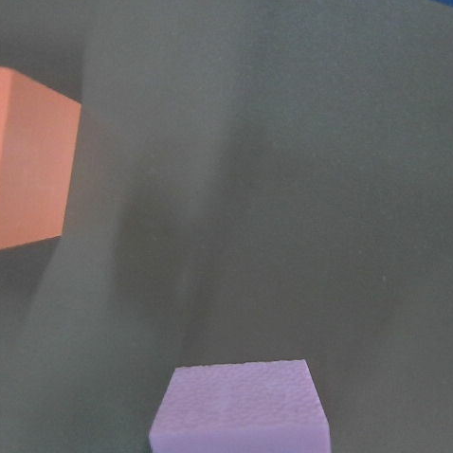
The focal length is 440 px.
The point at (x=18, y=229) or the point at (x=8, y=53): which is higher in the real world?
The point at (x=18, y=229).

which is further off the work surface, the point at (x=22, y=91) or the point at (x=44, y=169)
The point at (x=22, y=91).

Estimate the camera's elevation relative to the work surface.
~18.8 cm.

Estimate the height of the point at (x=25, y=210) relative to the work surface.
~3.6 cm.

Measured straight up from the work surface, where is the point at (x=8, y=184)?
~4.9 cm.

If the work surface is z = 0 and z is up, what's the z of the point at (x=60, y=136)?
~1.5 cm.

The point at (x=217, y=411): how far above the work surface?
~5.6 cm.

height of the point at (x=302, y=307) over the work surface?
~0.0 cm.

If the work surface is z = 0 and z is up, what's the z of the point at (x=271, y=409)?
~5.5 cm.

